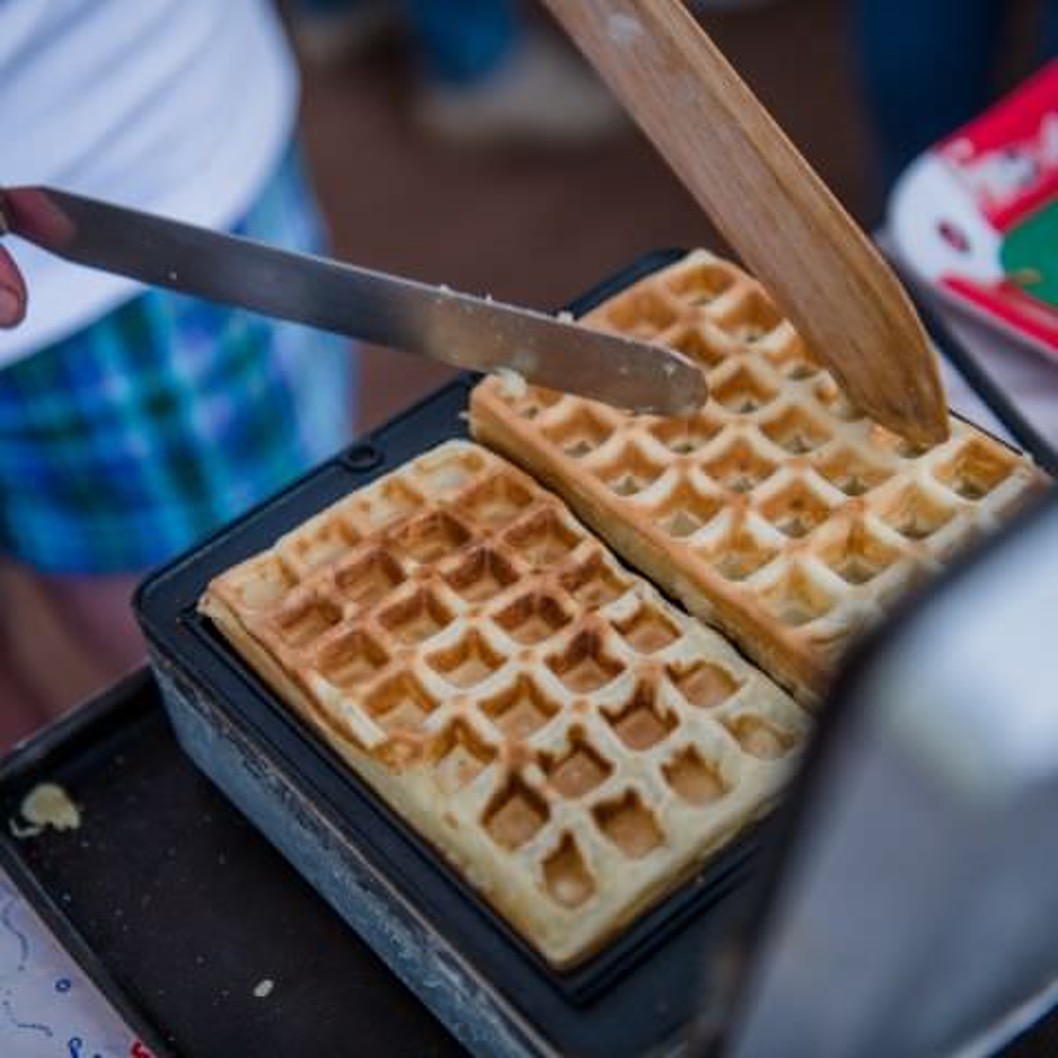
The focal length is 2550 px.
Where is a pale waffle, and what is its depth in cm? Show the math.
Position in the image: (514, 693)
Endpoints: (289, 534), (730, 838)
Apparent size = √((730 − 289)² + (838 − 534)²) = 536 px
Actual size ≈ 15.5 cm
Distance = focal length × actual size ÷ apparent size = 2550 × 15.5 ÷ 536 = 73.7 cm
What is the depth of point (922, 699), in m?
0.486
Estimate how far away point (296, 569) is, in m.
0.771
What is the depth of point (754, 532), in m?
0.768
